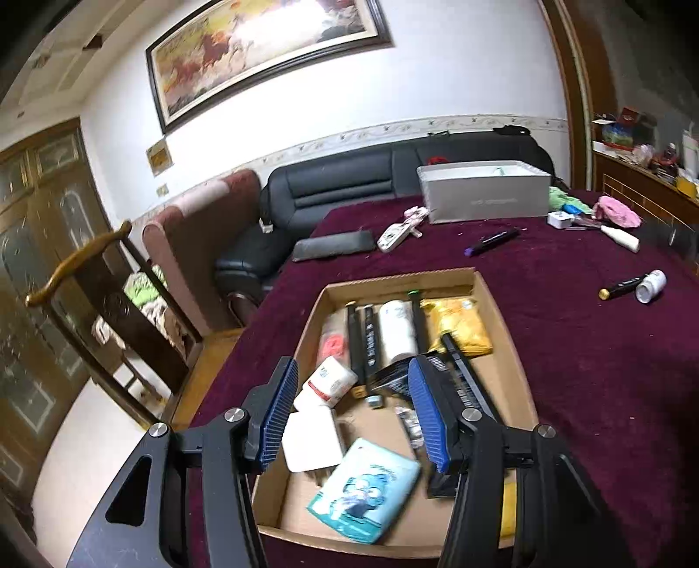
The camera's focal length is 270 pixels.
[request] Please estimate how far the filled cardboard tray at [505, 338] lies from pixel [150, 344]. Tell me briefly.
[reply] Estimated: 815 millimeters.
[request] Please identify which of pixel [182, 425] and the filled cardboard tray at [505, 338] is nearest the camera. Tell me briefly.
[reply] The filled cardboard tray at [505, 338] is closest.
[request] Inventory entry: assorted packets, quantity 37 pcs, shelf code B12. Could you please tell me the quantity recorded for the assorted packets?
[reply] 37 pcs
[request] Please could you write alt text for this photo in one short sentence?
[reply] A black gripper hovers over an open cardboard box of assorted items on a maroon cloth in a living room.
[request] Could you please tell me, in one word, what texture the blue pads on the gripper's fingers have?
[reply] Ridged
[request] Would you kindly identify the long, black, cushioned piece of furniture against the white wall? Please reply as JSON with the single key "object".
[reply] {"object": "sofa"}
